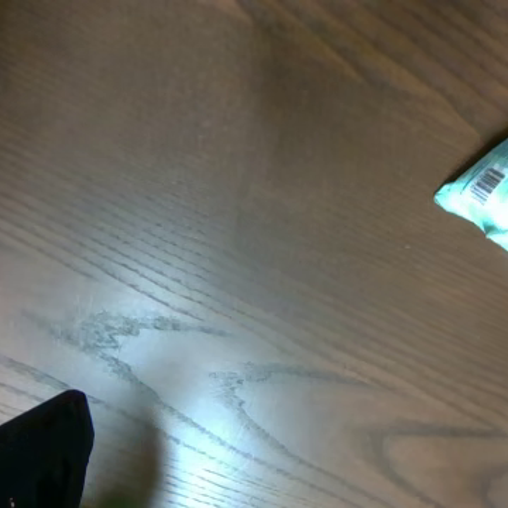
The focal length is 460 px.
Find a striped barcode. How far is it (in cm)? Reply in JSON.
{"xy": [491, 177], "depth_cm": 27.8}
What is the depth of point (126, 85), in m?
0.268
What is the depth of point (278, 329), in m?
0.306
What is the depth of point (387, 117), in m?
0.289
